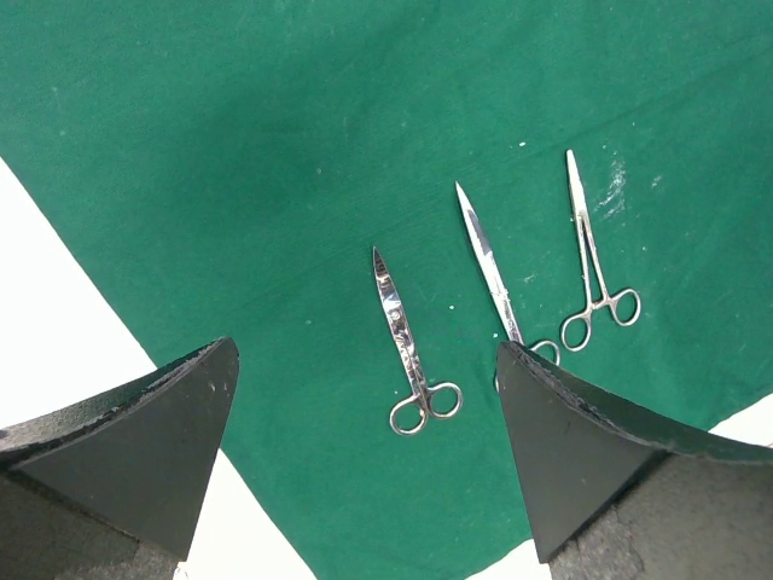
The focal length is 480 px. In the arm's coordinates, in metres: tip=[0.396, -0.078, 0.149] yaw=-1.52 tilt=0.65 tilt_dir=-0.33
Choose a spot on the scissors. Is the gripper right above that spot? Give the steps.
Scissors: pixel (423, 393)
Spot straight below the gripper: (316, 261)
Error right in the image ≈ 0.066 m
Error up in the image ≈ -0.092 m
Image right, in the arm's axes = (cos(yaw), sin(yaw)) = (cos(-1.52), sin(-1.52)) = (0.051, -0.999)
Image up, in the arm's axes = (-sin(yaw), cos(yaw)) = (0.999, 0.051)
Move = error right × image right + error up × image up = 0.066 × (0.051, -0.999) + (-0.092) × (0.999, 0.051) = (-0.089, -0.071) m
New position = tip + move = (0.396, -0.078) + (-0.089, -0.071) = (0.307, -0.149) m
Length of the move = √((-0.089)² + (-0.071)²) = 0.114 m
Lined up (within 0.02 m)? 0.114 ≥ 0.02, so no
